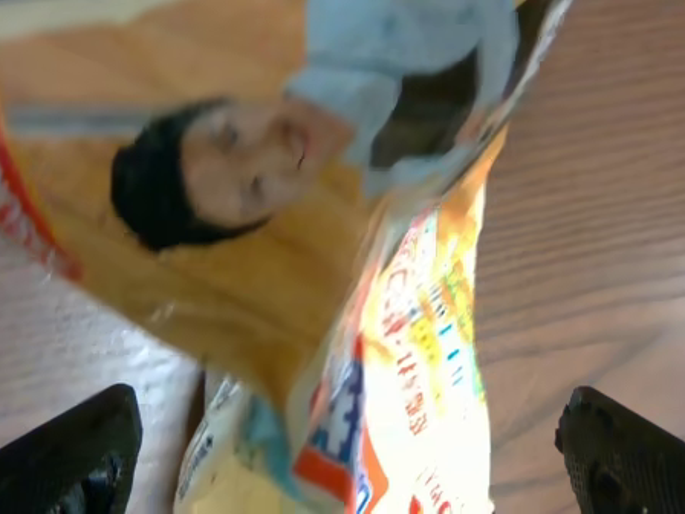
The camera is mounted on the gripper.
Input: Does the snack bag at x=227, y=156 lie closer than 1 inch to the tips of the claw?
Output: no
